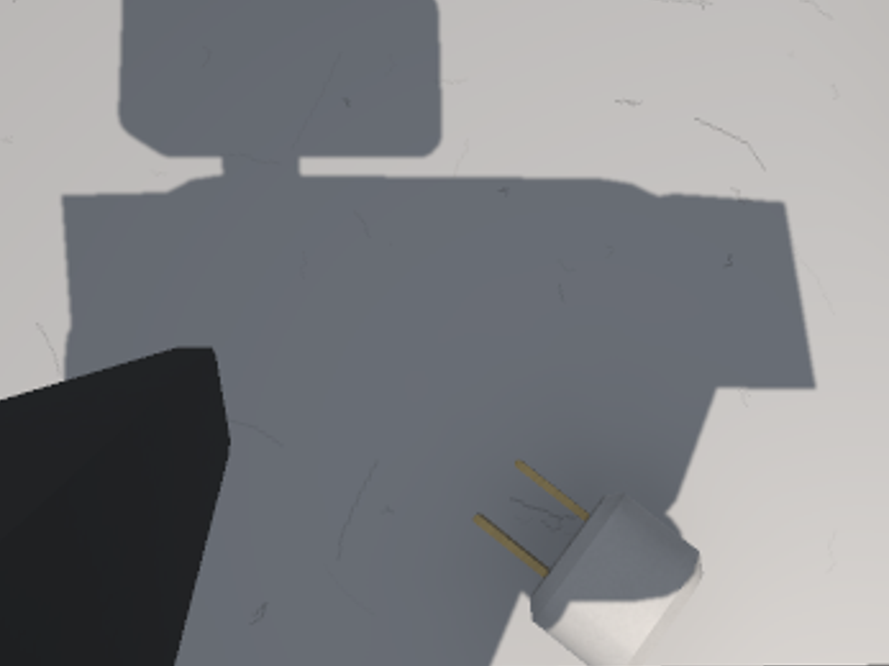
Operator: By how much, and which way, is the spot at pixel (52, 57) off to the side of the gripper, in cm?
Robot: 12 cm to the left
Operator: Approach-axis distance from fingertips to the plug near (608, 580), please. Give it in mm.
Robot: 57 mm
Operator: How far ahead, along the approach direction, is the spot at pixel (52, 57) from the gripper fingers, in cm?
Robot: 15 cm
